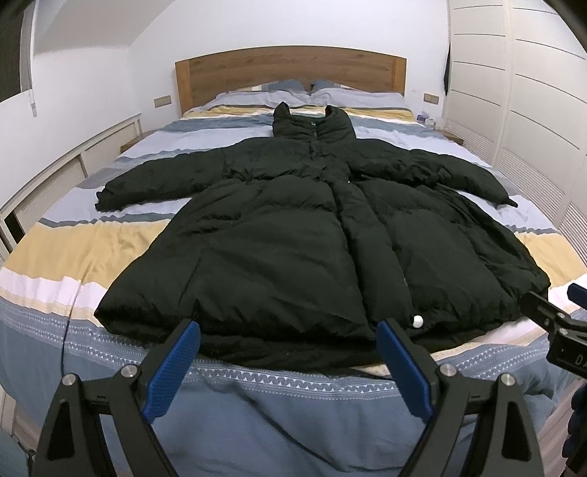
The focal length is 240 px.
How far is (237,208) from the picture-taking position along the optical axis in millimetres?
333

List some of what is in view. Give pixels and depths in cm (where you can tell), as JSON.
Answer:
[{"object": "bed", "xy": [76, 256]}, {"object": "large black puffer coat", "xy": [311, 241], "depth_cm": 24.8}, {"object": "low white cabinet", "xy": [37, 194]}, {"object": "wooden headboard", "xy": [288, 72], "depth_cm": 155.3}]

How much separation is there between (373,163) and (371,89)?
1.668 metres

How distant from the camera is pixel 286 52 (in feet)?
4.748

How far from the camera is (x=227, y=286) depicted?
0.195m

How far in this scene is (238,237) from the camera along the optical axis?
0.887ft

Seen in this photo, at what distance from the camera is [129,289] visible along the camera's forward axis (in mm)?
191

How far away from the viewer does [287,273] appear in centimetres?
20.9

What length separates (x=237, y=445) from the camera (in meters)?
0.144

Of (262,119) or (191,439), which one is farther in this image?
(262,119)

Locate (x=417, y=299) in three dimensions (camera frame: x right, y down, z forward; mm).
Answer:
(122, 58, 209)

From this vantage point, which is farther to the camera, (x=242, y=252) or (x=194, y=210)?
(x=194, y=210)

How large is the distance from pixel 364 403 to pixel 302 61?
202.1 centimetres

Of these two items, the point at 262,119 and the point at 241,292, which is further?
the point at 262,119

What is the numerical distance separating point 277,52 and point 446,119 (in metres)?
1.609

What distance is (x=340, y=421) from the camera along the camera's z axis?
0.523 ft

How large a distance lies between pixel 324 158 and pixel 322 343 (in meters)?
0.504

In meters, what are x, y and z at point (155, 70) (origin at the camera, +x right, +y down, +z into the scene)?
(-1.156, -1.472, 1.433)
